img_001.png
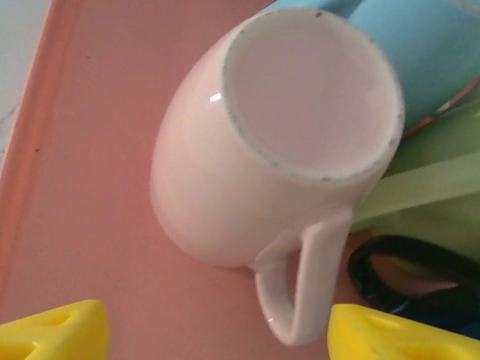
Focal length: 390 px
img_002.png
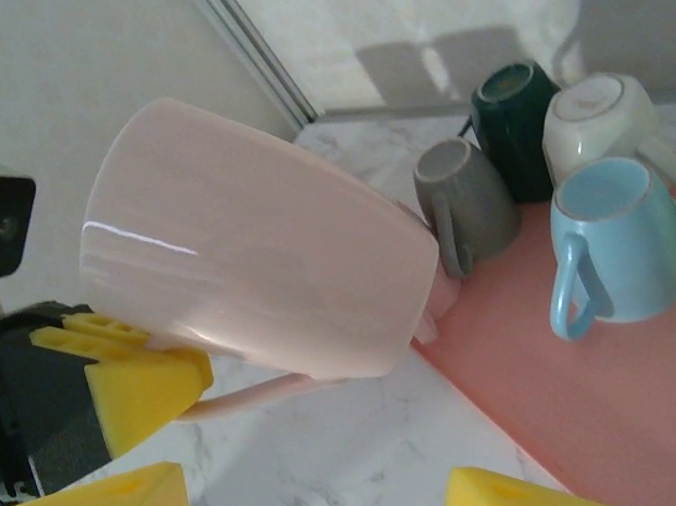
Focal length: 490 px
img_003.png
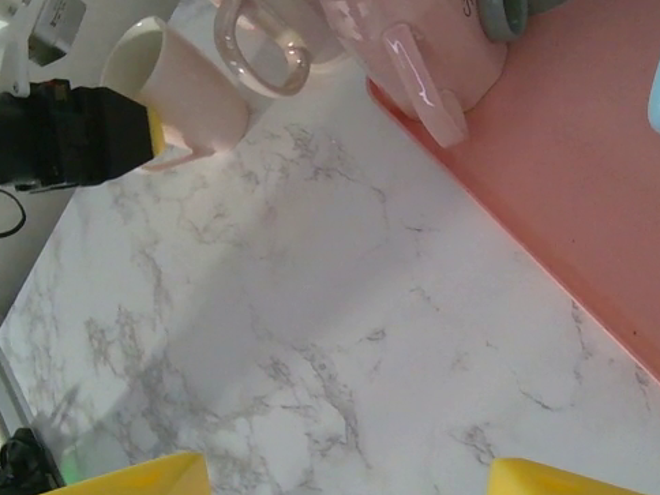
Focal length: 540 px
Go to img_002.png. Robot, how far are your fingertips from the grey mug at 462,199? 36.9 centimetres
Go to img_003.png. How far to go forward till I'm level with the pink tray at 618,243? 18.0 centimetres
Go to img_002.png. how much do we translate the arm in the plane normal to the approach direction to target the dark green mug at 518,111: 16.6 centimetres right and 4.7 centimetres up
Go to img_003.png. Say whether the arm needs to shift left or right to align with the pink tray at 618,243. right
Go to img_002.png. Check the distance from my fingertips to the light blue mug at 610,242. 29.8 centimetres
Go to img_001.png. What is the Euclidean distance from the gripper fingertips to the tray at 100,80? 14.9 centimetres
